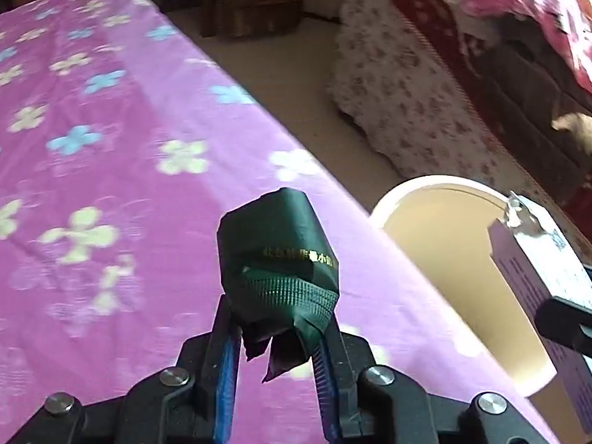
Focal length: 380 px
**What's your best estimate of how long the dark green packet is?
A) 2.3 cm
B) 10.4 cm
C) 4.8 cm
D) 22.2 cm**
C)

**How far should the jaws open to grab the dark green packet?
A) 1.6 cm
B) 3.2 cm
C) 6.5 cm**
B)

